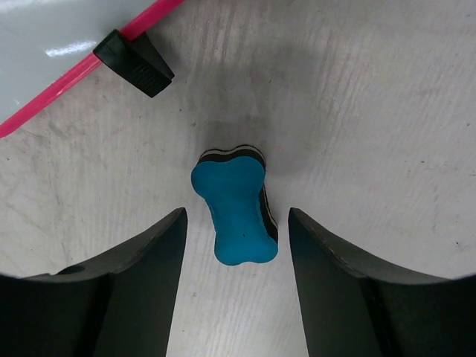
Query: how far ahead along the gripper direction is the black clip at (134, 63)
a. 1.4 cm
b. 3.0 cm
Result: b
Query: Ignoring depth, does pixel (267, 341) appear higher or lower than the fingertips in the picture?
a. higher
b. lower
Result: b
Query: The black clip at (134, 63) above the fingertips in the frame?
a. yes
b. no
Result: a
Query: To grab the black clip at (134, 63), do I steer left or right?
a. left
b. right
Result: a
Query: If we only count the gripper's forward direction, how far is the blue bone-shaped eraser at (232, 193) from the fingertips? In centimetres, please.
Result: 1.3 cm
